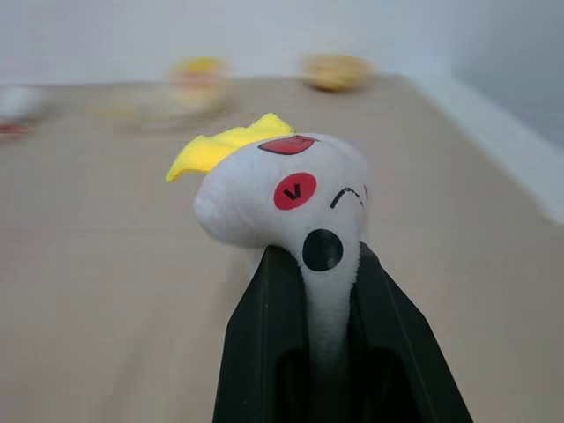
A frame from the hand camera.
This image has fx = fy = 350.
Point <541, 208> or point <310, 397>, which one's closer? point <310, 397>
Point <449, 114> closer than point <344, 224>? (Y/N) N
How far is point <295, 270> from me, looking through this camera? 2.7in
Tell me how far into the scene point <369, 259> sits, measured from the camera. 2.9in
distance camera point <405, 333> 2.4in
